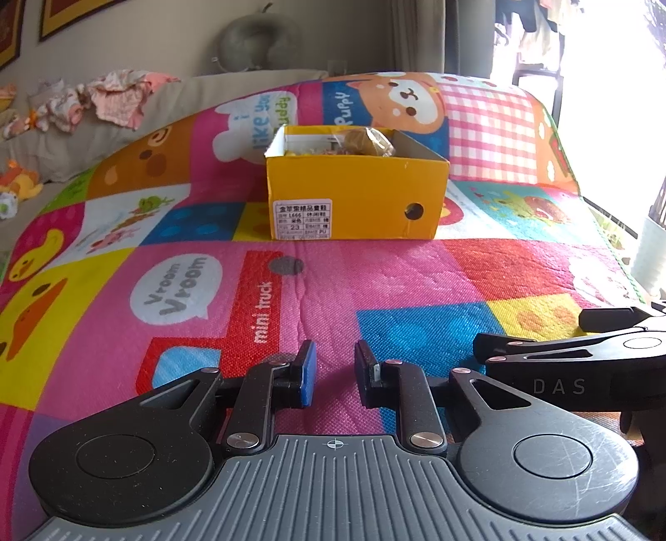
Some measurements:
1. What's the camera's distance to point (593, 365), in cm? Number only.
7.9
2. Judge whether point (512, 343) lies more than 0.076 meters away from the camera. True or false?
True
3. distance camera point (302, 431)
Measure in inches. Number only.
5.0
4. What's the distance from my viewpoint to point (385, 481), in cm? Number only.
4.8
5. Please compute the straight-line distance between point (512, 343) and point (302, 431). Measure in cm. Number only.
11.1
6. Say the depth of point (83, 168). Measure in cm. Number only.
88.6
